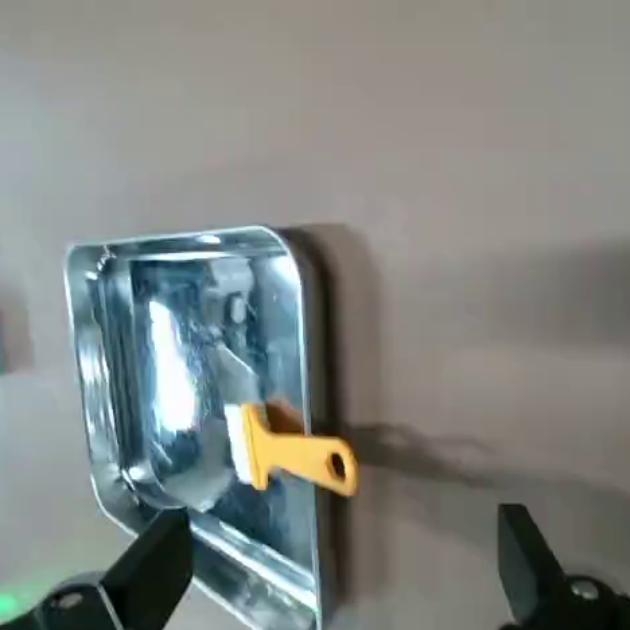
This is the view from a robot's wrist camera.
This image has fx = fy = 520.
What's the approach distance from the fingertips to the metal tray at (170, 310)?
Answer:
around 7.0 in
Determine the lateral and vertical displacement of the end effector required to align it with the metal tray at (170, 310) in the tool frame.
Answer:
left 4.8 in and up 1.7 in
